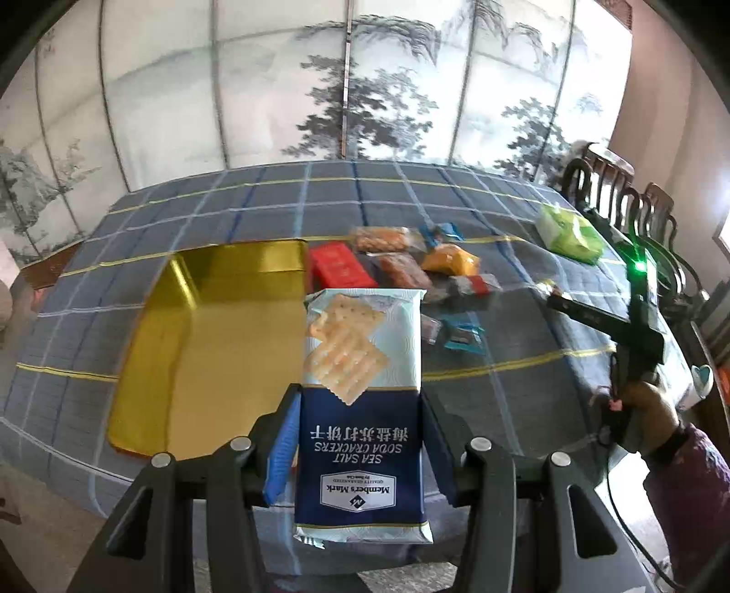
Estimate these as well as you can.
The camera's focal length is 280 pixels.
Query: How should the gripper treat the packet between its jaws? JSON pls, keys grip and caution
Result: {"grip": "light, even squeeze on both sides", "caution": "contents look brittle, so don't crush or drop it"}
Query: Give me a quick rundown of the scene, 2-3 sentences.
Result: A black two-jaw gripper is holding a packet over a table with a checked cloth, with an empty open container and a pile of small wrapped items on it. On the right, a person's hand holds a black device with a green light, near some stacked dark chairs. Behind the table are tall panels printed with trees and a misty landscape.
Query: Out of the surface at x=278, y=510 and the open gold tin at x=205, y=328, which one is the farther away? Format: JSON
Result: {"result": "open gold tin at x=205, y=328"}
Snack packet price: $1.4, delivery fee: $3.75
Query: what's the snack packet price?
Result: $1.4 per packet
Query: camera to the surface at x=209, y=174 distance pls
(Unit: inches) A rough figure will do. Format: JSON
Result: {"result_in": 22}
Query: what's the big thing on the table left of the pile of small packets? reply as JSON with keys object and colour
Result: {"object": "open rectangular tray or box", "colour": "gold"}
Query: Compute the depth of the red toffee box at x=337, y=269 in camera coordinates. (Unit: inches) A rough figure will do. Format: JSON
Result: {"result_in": 13}
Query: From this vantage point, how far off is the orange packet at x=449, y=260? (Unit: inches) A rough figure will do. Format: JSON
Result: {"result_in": 13}
